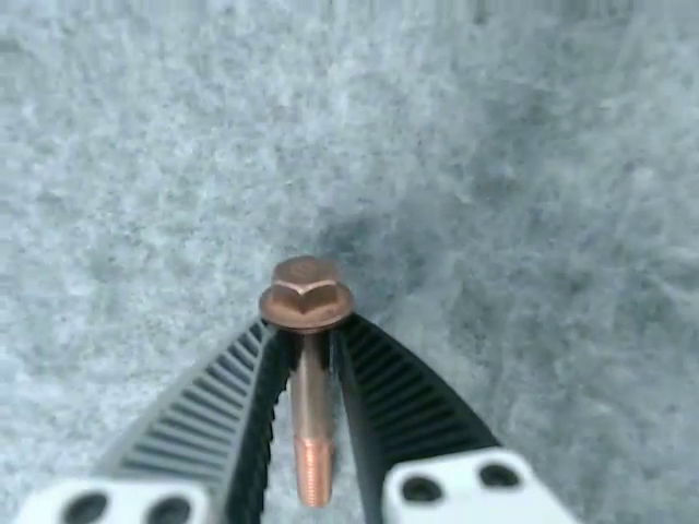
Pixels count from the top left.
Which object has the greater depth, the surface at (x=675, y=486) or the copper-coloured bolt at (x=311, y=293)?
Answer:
It's the surface at (x=675, y=486).
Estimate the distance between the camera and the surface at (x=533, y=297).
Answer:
It's 13.0cm away.
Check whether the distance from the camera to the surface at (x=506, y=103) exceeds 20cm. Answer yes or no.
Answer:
no
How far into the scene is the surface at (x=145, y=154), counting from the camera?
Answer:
I'd estimate 12.4cm.
